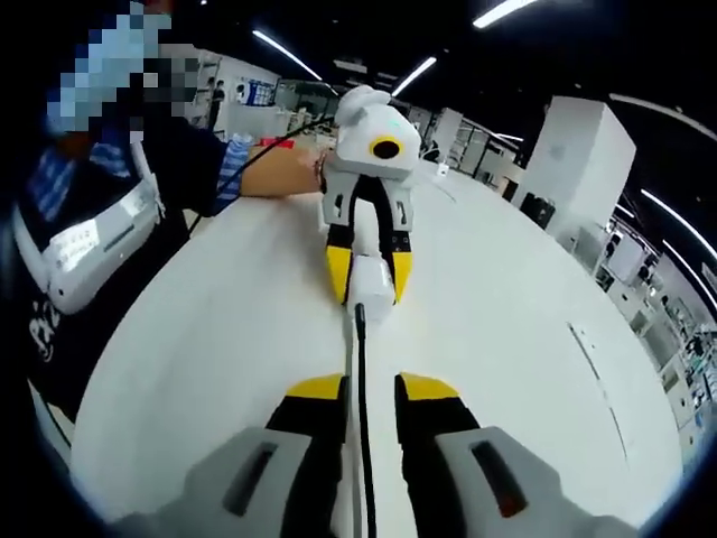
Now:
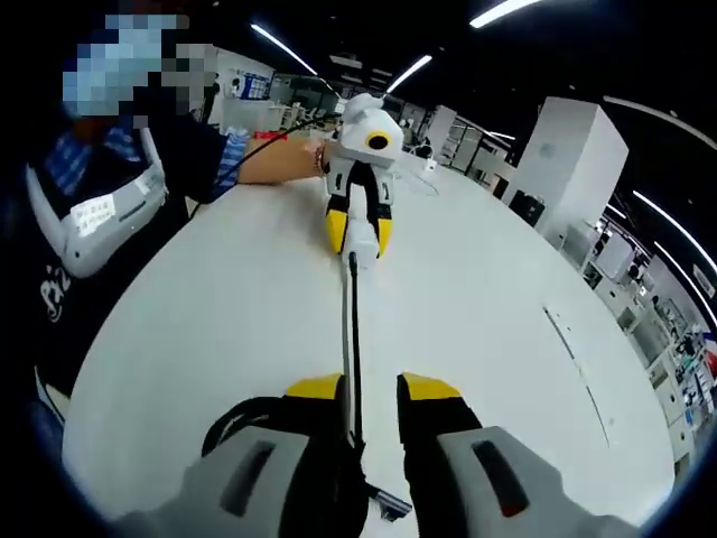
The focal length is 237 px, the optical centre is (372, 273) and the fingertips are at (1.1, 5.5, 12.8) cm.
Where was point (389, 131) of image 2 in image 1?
[400, 134]
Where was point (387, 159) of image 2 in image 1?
[400, 170]
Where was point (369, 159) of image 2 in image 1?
[377, 172]
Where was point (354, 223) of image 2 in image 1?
[361, 260]
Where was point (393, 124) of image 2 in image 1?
[406, 125]
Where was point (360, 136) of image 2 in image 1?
[361, 142]
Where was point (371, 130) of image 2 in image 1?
[376, 134]
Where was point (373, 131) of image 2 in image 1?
[379, 135]
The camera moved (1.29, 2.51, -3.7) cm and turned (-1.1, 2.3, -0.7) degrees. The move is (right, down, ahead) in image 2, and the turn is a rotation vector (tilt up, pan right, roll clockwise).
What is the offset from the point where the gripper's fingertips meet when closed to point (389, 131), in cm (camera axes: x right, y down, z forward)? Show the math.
Match in image 1: (400, 134)
Lens distortion: too large to triangulate
Estimated depth ≈ 25.0 cm
Right of the camera ≈ 2.1 cm
Down from the camera ≈ -17.2 cm
From the fingertips = (right, down, depth) - fingertips = (2.1, -17.2, 25.0) - (1.1, 5.5, 12.8) = (1.0, -22.7, 12.2) cm
Between the fingers? no
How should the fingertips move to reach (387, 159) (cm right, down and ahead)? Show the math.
Match in image 1: (400, 170)
Lens distortion: too large to triangulate
Estimated depth ≈ 28.9 cm
Right of the camera ≈ 2.0 cm
Down from the camera ≈ -15.1 cm
From the fingertips = (right, down, depth) - fingertips = (2.0, -15.1, 28.9) - (1.1, 5.5, 12.8) = (0.9, -20.6, 16.1) cm
Between the fingers? no
